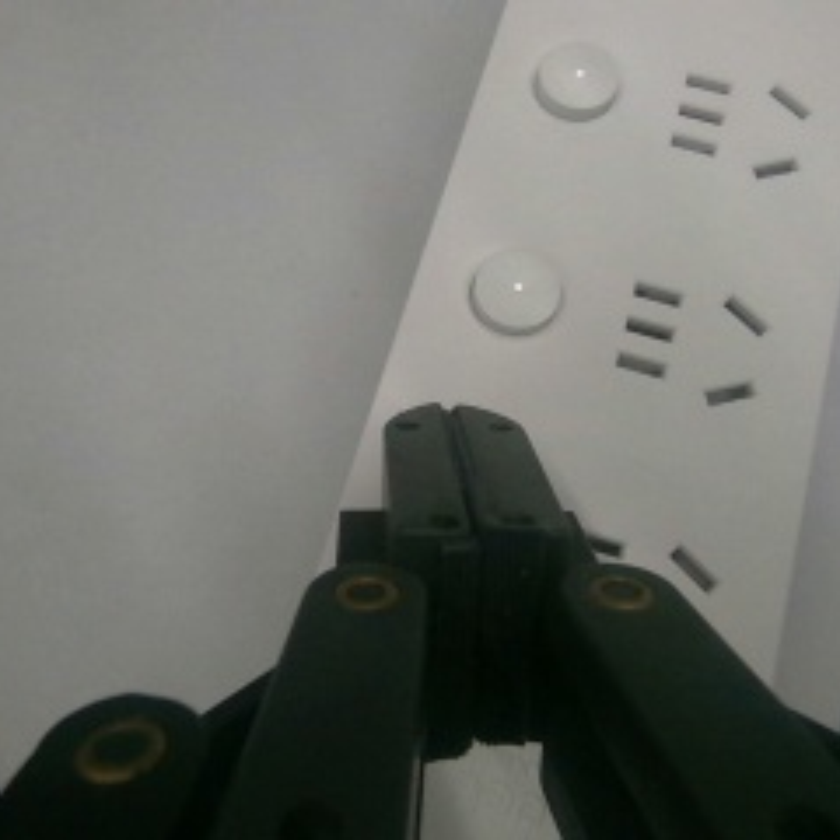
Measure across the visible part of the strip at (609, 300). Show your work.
Real size ≈ 6.6 cm
Endpoints: (423, 267), (829, 339)
Size in pixels = √((829 - 423)² + (339 - 267)²) = 412 px
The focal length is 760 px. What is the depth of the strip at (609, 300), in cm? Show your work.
Depth = focal length × real size / size in pixels = 760 × 6.6 / 412 = 12.2 cm
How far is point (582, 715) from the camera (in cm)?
6.4
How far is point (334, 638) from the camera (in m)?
0.064
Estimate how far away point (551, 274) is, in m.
0.123
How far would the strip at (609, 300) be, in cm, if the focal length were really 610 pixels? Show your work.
Depth = focal length × real size / size in pixels = 610 × 6.6 / 412 = 9.8 cm
